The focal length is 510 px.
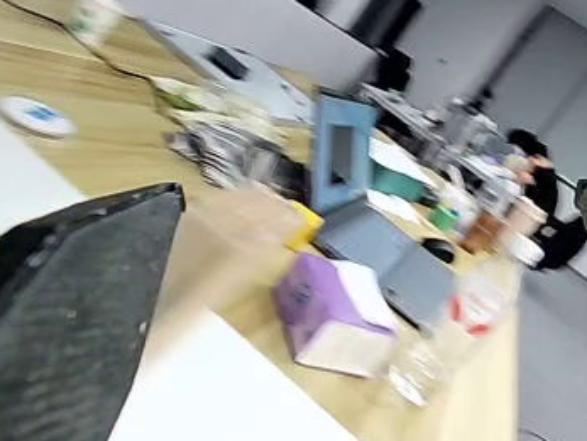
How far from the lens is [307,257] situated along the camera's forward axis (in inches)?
23.54

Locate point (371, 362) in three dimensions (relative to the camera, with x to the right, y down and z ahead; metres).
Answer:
(0.085, 0.153, 0.562)

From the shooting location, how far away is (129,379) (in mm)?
88

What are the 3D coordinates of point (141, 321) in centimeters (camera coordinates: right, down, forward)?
(-2.4, 1.6, 9.0)

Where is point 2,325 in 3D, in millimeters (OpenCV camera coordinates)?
(-30, 11, 61)

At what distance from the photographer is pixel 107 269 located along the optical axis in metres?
0.078

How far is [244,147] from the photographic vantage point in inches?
38.13

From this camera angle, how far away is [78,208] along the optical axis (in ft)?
0.254

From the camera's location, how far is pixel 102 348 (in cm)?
7.9

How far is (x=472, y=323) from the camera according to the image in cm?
52.4

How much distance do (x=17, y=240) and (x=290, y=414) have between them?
1.439 ft

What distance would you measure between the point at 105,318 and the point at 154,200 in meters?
0.021

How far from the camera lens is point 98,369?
7.9 cm

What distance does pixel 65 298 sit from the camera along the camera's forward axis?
7.0cm
